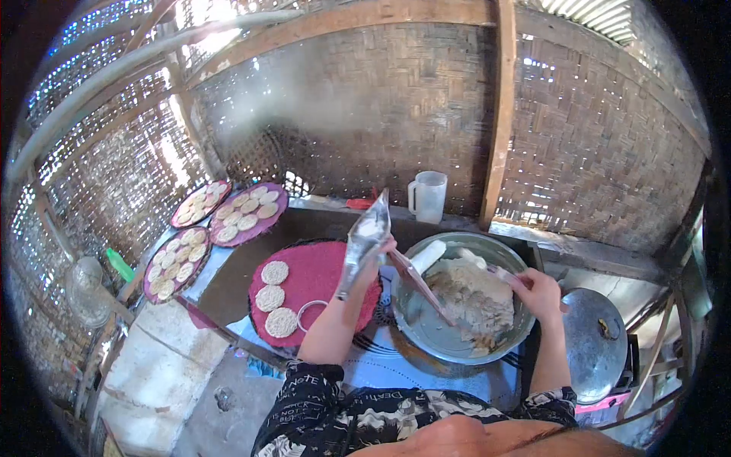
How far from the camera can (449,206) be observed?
86.2 centimetres

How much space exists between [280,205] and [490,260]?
2.444 ft

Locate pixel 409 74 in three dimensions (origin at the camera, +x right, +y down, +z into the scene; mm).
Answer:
(128, -457, 569)

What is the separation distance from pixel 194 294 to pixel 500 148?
99.8 cm

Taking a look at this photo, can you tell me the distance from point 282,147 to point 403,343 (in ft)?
2.935

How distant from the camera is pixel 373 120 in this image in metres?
0.728

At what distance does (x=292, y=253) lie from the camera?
667 millimetres

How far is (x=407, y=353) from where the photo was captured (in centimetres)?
61.1

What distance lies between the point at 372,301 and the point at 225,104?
1.135 meters

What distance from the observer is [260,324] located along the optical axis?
1.626ft

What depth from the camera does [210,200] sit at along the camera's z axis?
0.929 m

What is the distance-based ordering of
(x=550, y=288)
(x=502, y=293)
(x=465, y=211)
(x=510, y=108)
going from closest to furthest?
(x=550, y=288) → (x=510, y=108) → (x=502, y=293) → (x=465, y=211)

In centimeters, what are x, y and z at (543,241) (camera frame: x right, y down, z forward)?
(68.3, 4.4, 71.0)

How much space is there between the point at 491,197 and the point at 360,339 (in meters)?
0.610

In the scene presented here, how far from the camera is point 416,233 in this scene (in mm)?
877

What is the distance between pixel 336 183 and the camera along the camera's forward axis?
1009 millimetres

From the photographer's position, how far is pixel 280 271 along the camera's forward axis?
2.003 feet

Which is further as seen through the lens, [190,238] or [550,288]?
[190,238]

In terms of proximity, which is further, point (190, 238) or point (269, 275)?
point (190, 238)

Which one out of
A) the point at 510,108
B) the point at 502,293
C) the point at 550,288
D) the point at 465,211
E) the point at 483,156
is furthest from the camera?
the point at 465,211

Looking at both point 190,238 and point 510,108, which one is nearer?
point 510,108

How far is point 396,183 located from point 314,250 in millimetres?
431

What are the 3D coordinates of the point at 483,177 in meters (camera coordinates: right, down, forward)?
(0.407, -0.183, 0.725)
